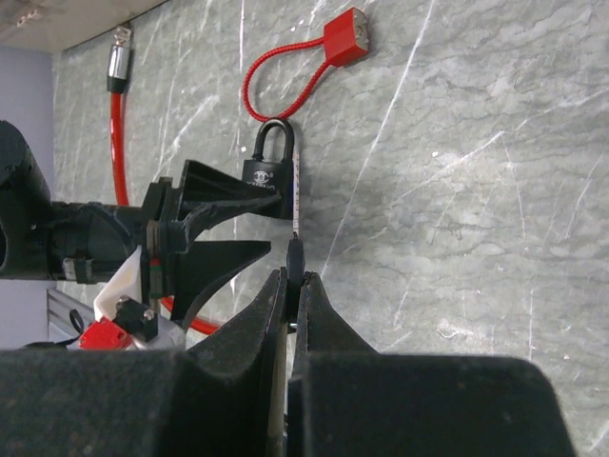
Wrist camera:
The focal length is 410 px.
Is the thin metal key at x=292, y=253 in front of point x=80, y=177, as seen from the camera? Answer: yes
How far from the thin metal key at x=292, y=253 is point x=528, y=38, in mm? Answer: about 214 mm
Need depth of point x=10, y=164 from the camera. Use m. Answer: about 0.219 m
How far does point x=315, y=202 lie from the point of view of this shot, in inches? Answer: about 14.3 in
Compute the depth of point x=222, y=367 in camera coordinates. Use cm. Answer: about 3.9 cm
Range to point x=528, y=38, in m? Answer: about 0.247 m
